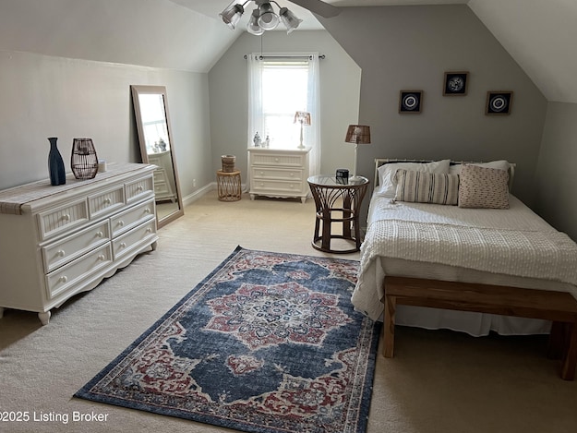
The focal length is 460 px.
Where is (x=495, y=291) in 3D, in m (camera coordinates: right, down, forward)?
(1.23, 0.44, 2.72)

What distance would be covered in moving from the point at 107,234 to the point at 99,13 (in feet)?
5.74

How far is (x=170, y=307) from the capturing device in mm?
3326

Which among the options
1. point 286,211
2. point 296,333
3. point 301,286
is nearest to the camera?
point 296,333

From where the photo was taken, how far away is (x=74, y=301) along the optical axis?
11.1 feet

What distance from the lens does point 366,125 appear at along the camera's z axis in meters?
4.76

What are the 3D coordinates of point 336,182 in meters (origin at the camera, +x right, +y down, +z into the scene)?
(0.45, -0.32, 4.32)

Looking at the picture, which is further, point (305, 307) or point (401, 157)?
point (401, 157)

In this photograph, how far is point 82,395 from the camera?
235 centimetres

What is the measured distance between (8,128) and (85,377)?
1.90m

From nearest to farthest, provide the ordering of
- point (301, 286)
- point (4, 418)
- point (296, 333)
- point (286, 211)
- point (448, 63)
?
point (4, 418)
point (296, 333)
point (301, 286)
point (448, 63)
point (286, 211)

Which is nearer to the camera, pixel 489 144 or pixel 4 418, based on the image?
pixel 4 418

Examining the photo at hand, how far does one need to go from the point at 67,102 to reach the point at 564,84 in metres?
4.09

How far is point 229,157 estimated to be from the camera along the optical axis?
6257 mm

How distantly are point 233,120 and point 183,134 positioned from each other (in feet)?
3.32

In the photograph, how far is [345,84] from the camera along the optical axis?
6.26m

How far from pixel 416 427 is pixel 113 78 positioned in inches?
155

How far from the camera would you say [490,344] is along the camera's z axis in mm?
2911

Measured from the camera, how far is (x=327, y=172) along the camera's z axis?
21.9 ft

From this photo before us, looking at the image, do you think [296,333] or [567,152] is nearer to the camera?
[296,333]

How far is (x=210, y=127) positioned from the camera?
6.83m

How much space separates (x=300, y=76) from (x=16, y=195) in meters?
4.24

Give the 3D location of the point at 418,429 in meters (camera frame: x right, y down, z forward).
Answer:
(0.62, 1.01, 2.17)
